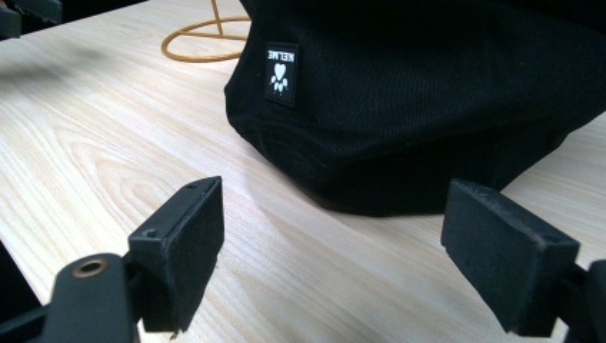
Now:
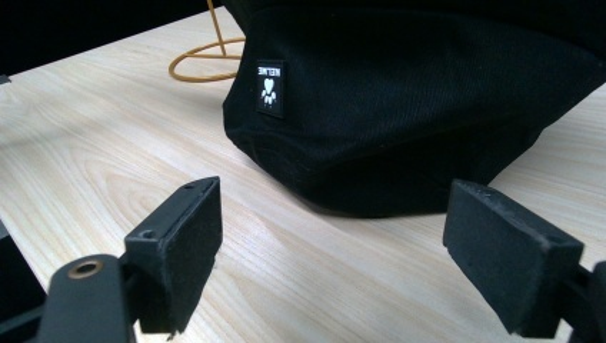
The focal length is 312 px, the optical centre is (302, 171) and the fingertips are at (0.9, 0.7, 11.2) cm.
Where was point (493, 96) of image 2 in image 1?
[533, 97]
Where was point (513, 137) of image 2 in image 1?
[540, 139]
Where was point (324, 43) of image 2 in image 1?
[345, 28]
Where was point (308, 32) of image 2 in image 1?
[327, 14]
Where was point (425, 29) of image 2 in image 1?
[461, 19]
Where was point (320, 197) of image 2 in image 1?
[331, 194]
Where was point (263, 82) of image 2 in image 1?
[273, 67]
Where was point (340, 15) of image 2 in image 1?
out of view
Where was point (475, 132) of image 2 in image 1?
[505, 133]
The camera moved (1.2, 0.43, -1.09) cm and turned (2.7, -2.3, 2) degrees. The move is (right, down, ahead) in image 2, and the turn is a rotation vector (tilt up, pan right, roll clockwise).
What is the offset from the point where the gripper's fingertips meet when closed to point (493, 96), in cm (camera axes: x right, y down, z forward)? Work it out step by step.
Same point in image 1: (533, 97)
Lens distortion: small
Corrected for the turn = (533, 97) rotated by (-2.7, 2.3, -2) degrees = (548, 102)
Disparity in x = 548 - 493 = 55 px
Pixels from centre = 548 - 302 = 246 px
Depth = (focal length * move right - pixels from centre * move ahead) / disparity = (312 * 1.2 - 246 * (-1.09)) / 55 = (374.4 - (-268.14)) / 55 = 642.54 / 55 = 11.7 cm
Right of the camera = (x - centre x) * depth / focal length = (493 - 302) * 11.7 / 312 = 7.2 cm
Down from the camera = (y - centre y) * depth / focal length = (96 - 171) * 11.7 / 312 = -2.8 cm
From the fingertips = (right, down, depth) - fingertips = (7.2, -2.8, 11.7) - (0.9, 0.7, 11.2) = (6.3, -3.5, 0.5) cm
Would the fingertips close on that exact spot? no
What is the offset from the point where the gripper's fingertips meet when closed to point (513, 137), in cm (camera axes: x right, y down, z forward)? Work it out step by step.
Same point in image 1: (540, 139)
Lens distortion: small
Corrected for the turn = (540, 139) rotated by (-2.7, 2.3, -2) degrees = (558, 144)
Disparity in x = 558 - 513 = 45 px
Pixels from centre = 558 - 302 = 256 px
Depth = (focal length * move right - pixels from centre * move ahead) / disparity = (312 * 1.2 - 256 * (-1.09)) / 45 = (374.4 - (-279.04)) / 45 = 653.44 / 45 = 14.5 cm
Right of the camera = (x - centre x) * depth / focal length = (513 - 302) * 14.5 / 312 = 9.8 cm
Down from the camera = (y - centre y) * depth / focal length = (137 - 171) * 14.5 / 312 = -1.6 cm
From the fingertips = (right, down, depth) - fingertips = (9.8, -1.6, 14.5) - (0.9, 0.7, 11.2) = (8.9, -2.3, 3.3) cm
Would the fingertips close on that exact spot? no
